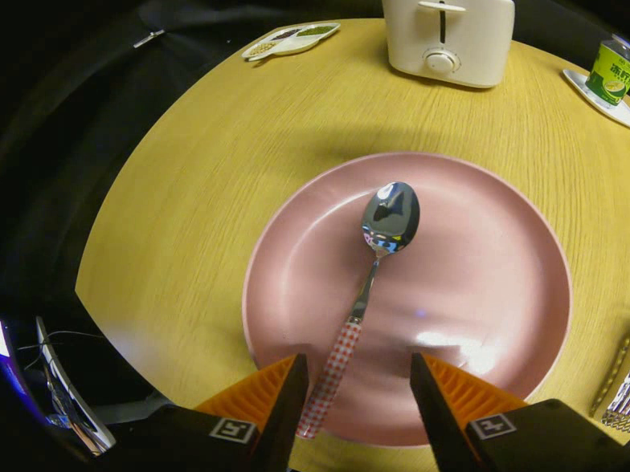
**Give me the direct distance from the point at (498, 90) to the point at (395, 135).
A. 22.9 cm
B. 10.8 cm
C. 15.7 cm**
C.

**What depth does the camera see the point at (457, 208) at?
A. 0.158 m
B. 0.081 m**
A.

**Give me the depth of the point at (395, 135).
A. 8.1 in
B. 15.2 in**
A.

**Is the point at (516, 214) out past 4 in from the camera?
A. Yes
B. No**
A.

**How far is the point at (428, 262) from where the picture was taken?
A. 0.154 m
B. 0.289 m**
A.

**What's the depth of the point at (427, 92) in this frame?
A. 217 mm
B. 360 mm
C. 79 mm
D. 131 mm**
A.

